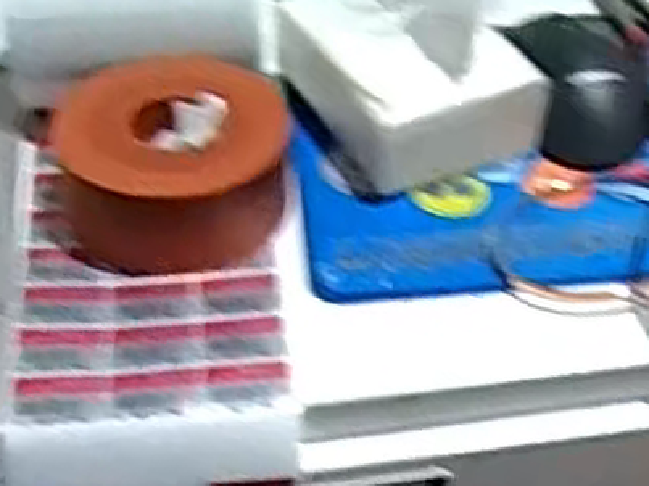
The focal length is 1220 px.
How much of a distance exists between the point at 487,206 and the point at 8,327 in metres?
0.22

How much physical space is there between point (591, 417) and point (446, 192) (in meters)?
0.13

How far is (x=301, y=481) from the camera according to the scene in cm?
49.9

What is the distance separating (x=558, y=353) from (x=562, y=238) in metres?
0.07

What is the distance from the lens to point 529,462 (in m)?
0.52

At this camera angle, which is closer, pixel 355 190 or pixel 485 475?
pixel 485 475

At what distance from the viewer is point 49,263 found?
0.56 meters

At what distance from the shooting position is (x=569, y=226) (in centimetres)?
56.4

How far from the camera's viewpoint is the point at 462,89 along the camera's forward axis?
571 mm

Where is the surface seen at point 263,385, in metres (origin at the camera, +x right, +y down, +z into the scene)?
(-0.025, 0.058, 0.500)

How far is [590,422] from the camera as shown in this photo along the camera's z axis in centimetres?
51.6

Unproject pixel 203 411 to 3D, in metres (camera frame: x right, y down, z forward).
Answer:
(-0.048, 0.067, 0.492)

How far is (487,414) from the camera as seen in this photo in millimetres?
509

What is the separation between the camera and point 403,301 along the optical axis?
532 millimetres

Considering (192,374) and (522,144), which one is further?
(522,144)

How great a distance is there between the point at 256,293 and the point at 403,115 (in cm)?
10.5

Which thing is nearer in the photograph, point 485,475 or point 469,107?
point 485,475

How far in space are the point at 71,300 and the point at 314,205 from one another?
120 mm

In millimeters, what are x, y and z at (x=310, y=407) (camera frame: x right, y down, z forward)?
(-6, 66, 492)

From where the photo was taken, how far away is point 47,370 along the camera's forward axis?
1.652ft

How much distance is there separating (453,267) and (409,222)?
0.04 metres
